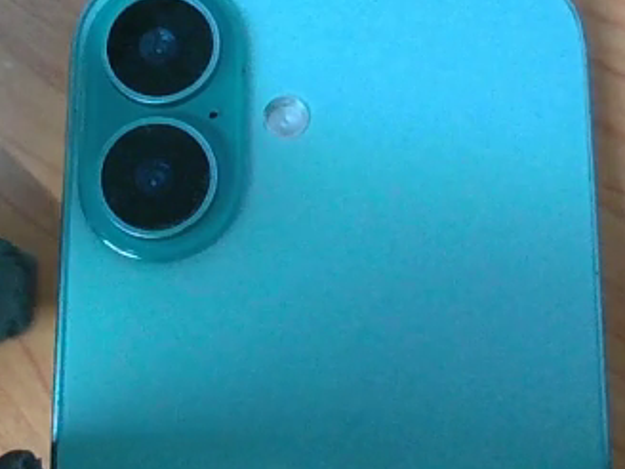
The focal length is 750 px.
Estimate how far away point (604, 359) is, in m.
0.093
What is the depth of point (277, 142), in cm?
9.9
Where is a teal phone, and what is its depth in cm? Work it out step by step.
Pixel: (324, 355)
Edges: (58, 331), (603, 331)
Size in the image = 603 − 58 = 545 px
True size ≈ 6.9 cm
Distance from the camera = focal length × true size ÷ size in the image = 750 × 6.9 ÷ 545 = 9.5 cm
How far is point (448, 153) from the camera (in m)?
0.098
